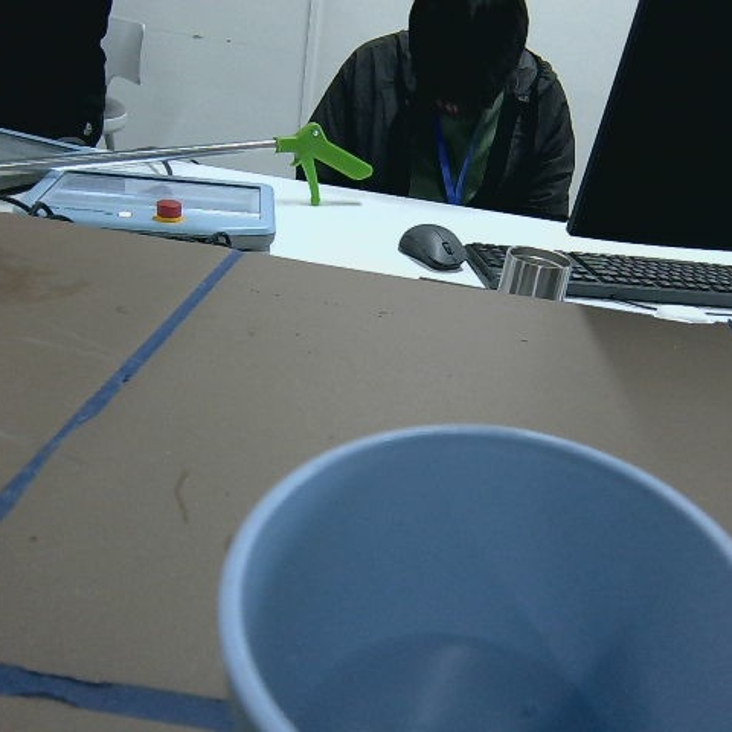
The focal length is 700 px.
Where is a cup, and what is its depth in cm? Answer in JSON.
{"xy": [537, 273], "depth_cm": 59.0}
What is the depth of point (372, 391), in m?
0.396
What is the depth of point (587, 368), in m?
0.464
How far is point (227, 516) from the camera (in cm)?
28.6
